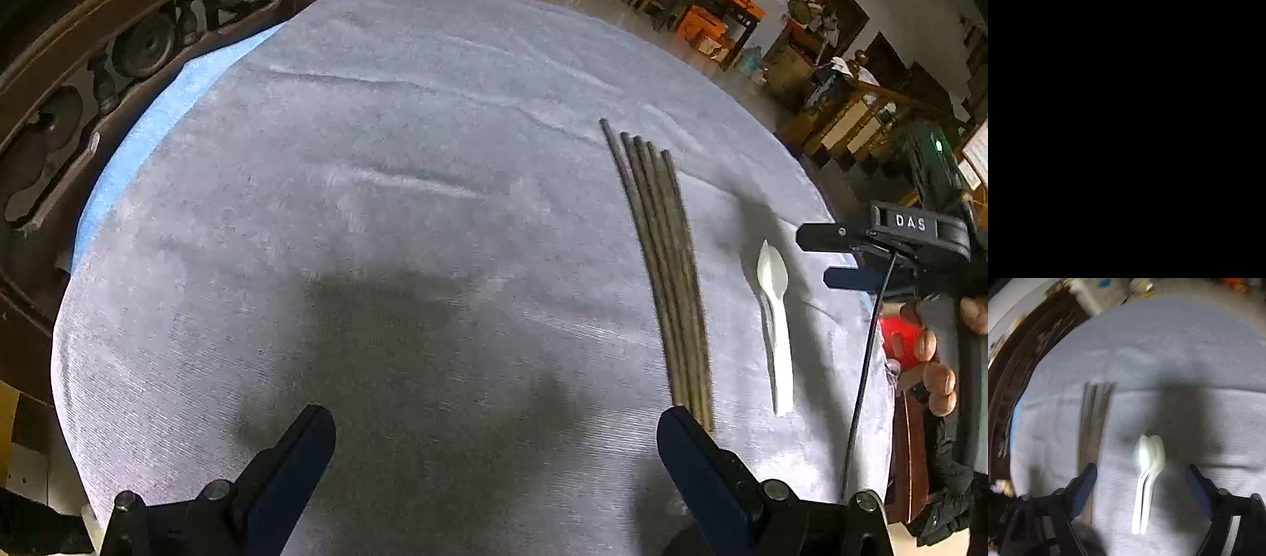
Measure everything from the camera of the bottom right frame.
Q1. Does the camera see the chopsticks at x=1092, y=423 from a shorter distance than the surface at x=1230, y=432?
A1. No.

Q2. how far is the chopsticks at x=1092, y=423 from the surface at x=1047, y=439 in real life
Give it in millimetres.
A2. 133

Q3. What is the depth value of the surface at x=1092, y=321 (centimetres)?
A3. 35.8

